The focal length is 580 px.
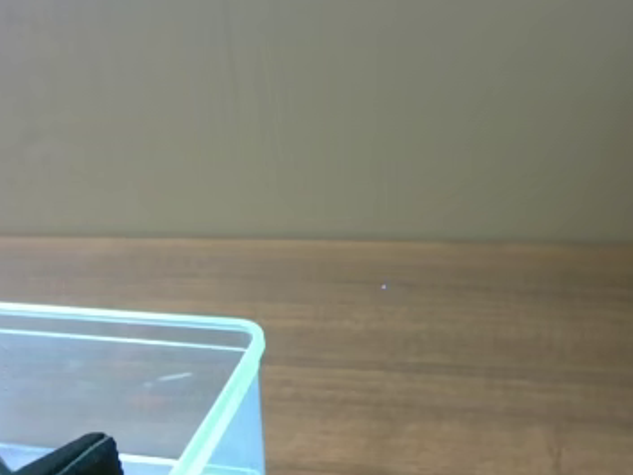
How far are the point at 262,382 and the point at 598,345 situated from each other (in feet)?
0.85

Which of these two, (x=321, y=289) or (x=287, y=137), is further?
(x=287, y=137)

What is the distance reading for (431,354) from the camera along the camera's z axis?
43.9cm

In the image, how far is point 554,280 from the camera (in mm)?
524

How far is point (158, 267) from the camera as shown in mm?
619

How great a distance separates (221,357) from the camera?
32.5 cm

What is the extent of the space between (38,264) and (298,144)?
297 mm

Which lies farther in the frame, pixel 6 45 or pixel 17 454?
pixel 6 45

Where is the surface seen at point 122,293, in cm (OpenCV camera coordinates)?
(-17.7, 5.2, 57.5)

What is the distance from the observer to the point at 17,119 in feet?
2.21

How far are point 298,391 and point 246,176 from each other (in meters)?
0.30

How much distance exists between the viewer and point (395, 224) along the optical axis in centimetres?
63.5

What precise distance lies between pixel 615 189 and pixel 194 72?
17.58 inches

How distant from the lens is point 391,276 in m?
0.56

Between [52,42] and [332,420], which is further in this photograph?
[52,42]

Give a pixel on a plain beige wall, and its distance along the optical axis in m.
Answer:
(413,94), 0.573 m

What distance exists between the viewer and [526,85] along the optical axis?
0.55m

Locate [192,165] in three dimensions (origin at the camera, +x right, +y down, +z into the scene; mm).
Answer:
(-129, -77, 656)
